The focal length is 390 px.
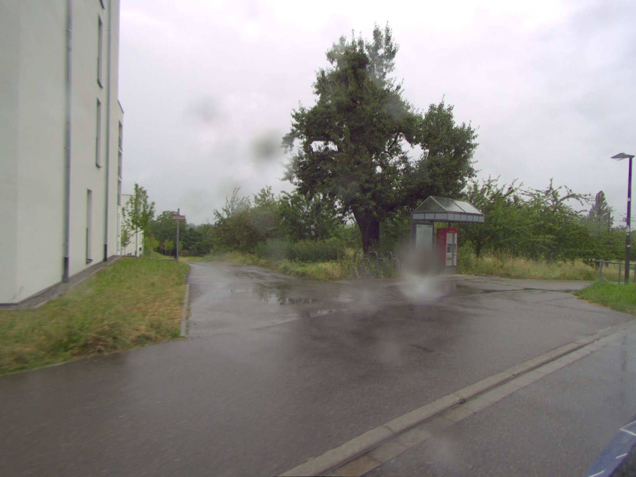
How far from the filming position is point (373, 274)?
14.5 m

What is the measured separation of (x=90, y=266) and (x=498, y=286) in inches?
527

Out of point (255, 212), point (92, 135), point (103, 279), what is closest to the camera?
point (103, 279)

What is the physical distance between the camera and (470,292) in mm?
10479

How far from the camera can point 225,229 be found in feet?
145

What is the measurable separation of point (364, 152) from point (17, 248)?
1259 cm

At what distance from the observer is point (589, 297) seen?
1032 cm

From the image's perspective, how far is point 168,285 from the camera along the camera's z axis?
9799 mm

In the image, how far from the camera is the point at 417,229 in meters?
15.6

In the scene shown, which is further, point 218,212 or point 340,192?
point 218,212

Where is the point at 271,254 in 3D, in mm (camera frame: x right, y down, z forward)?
(-2275, 747, 19281)

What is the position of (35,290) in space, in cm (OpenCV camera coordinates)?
(-584, 103, 815)

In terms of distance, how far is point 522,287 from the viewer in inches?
479

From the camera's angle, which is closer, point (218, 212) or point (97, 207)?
point (97, 207)

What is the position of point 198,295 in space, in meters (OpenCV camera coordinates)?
(-2.65, 1.22, 8.79)

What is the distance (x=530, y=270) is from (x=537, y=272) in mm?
504

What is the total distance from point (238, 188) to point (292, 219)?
19780 millimetres

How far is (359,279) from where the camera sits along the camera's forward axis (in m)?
13.0

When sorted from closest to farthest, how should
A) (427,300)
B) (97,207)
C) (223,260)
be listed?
(427,300) → (97,207) → (223,260)

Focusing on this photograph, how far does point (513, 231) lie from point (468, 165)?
9879 mm

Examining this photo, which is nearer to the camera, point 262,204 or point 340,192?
point 340,192

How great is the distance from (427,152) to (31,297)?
13.5 meters

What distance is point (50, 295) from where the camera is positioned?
26.9 ft
